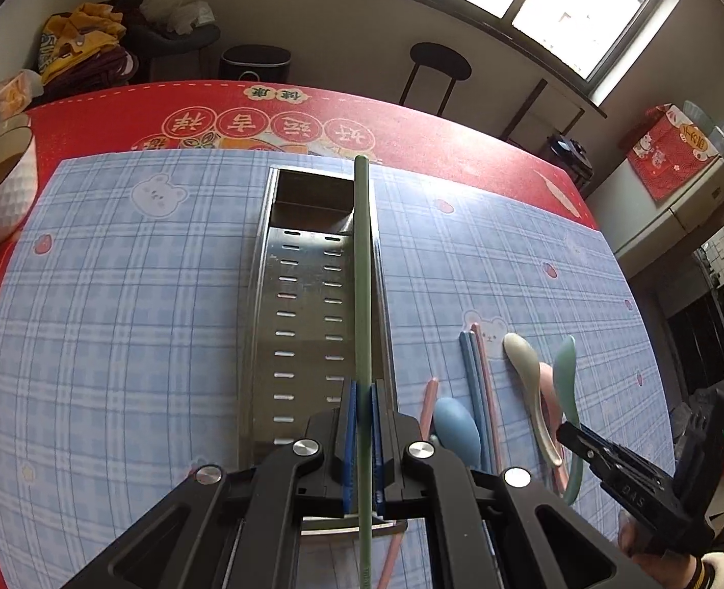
Estimate the distance from the camera to the spot at pixel (x=461, y=481). Use a full sentence. Looking through the camera, the spot at pixel (x=461, y=481) is about 6.4 centimeters away.
Estimate the distance from the camera to the spot at pixel (x=104, y=419). Use a full sentence. Looking through the camera, the spot at pixel (x=104, y=419) is about 15.0 centimeters away.
Estimate the distance from the camera to the spot at pixel (x=251, y=332). Use a full sentence. Looking through the camera, the spot at pixel (x=251, y=332) is about 18.2 centimeters away.
Estimate the distance from the camera to the spot at pixel (x=490, y=168). Use a full sentence. Looking through the camera, the spot at pixel (x=490, y=168) is about 47.8 centimeters away.
Estimate the distance from the camera to the spot at pixel (x=212, y=432). Use a full sentence. Looking through the camera, the spot at pixel (x=212, y=432) is about 17.7 centimeters away.
Estimate the distance from the camera to the spot at pixel (x=199, y=313). Use a full sentence. Looking through the camera, the spot at pixel (x=199, y=313) is about 21.4 centimeters away.
Find the depth of the spot at pixel (x=254, y=232). Use a full sentence. The camera sees the spot at pixel (x=254, y=232) at a depth of 26.5 centimeters.
The spot at pixel (x=490, y=168) from the spot at pixel (x=254, y=232), distance? Use a full sentence. From the spot at pixel (x=490, y=168) to the spot at pixel (x=254, y=232) it is 41.3 centimeters.
